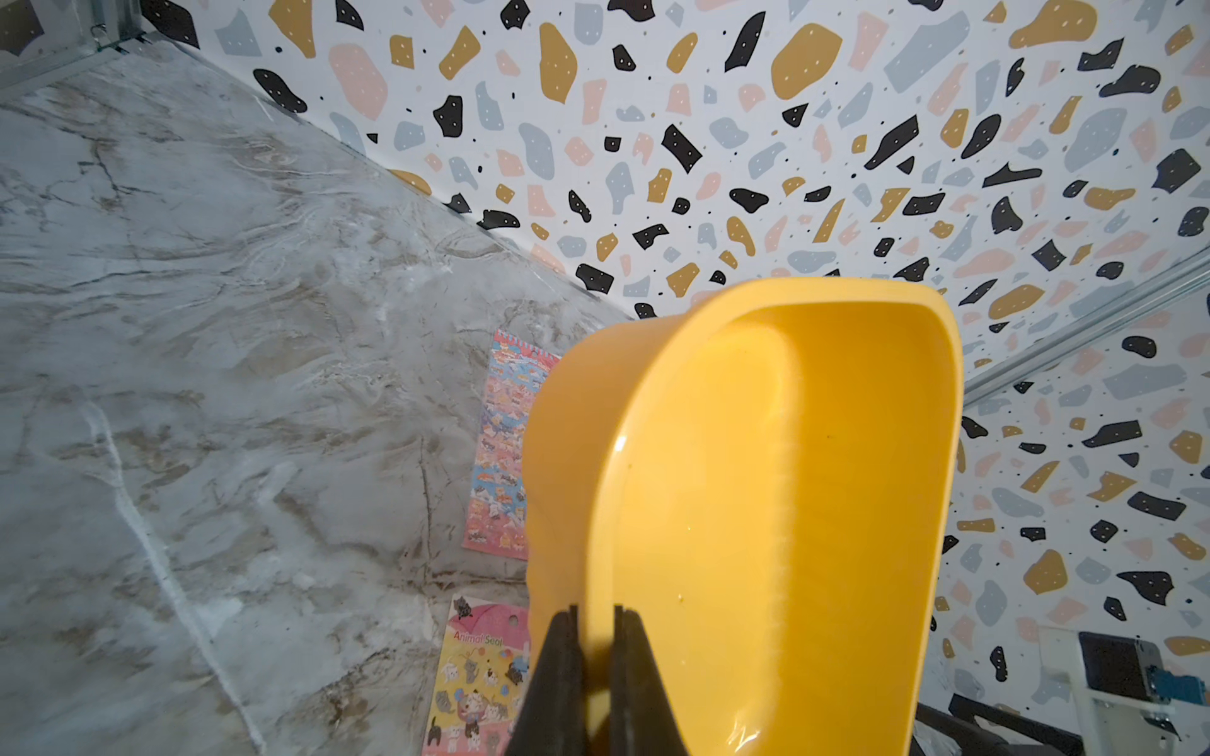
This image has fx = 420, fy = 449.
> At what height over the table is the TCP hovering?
Around 21.6 cm
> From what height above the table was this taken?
Around 30.3 cm
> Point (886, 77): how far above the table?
Around 35.2 cm
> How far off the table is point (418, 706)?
Around 0.0 cm
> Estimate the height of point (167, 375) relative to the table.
Around 0.0 cm
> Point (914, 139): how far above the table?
Around 34.0 cm
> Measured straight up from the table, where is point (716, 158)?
Around 20.3 cm
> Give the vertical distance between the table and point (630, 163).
Around 14.5 cm
